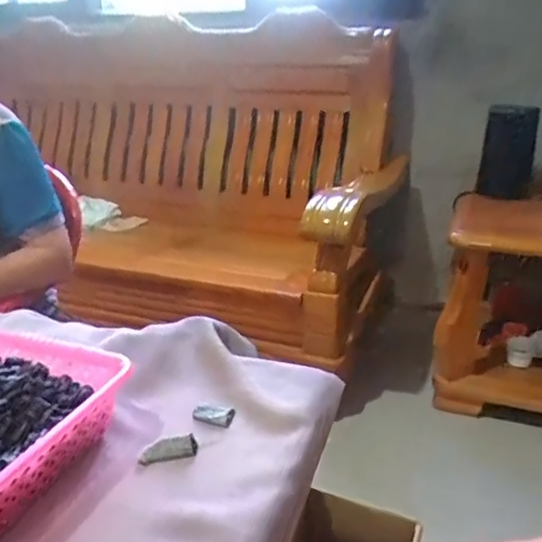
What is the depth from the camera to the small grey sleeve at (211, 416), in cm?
61.1
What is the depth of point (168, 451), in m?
0.558
